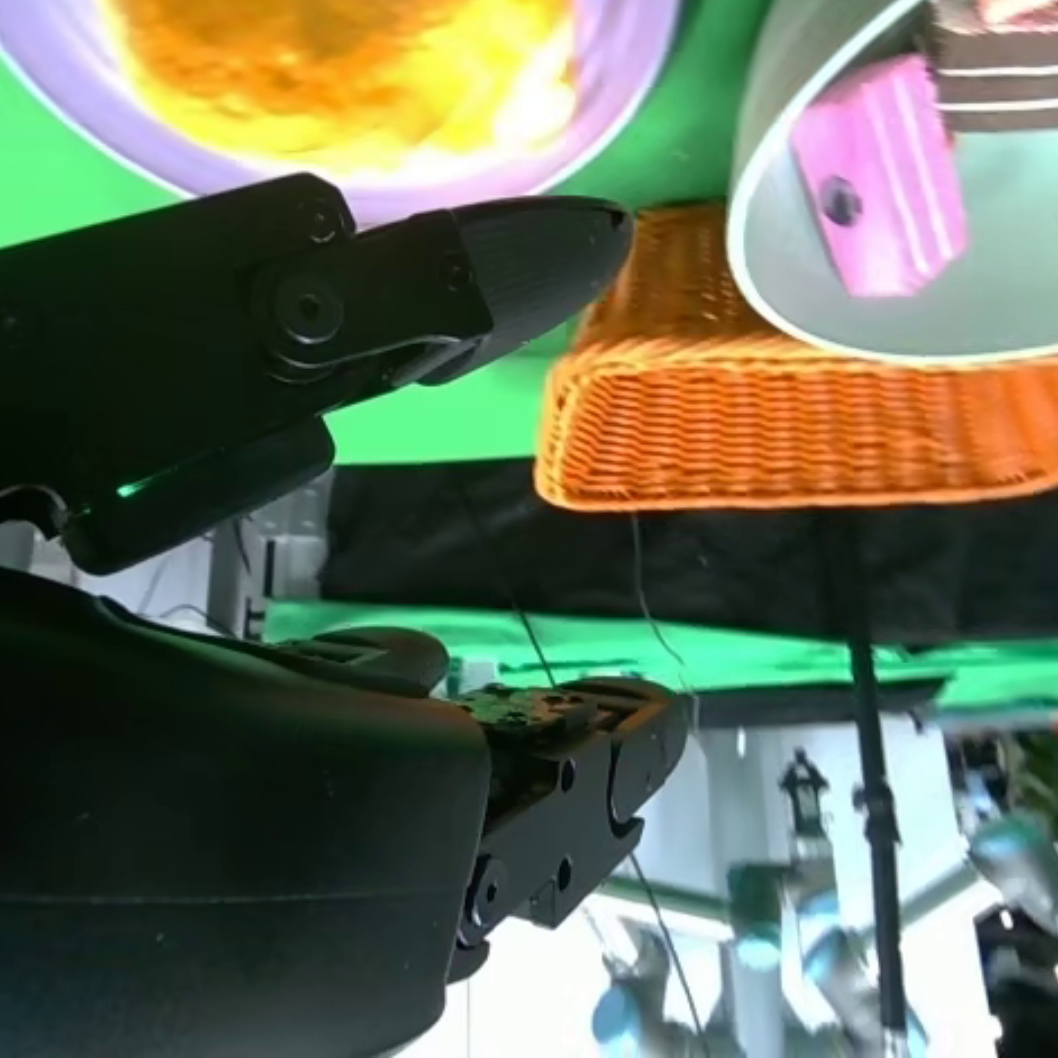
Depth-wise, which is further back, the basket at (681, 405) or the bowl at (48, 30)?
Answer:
The basket.
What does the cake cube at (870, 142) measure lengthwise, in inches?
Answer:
Roughly 2.9 in.
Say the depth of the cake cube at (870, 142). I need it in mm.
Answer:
Roughly 275 mm.
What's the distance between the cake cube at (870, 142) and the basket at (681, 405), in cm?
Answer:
Roughly 20.4 cm.
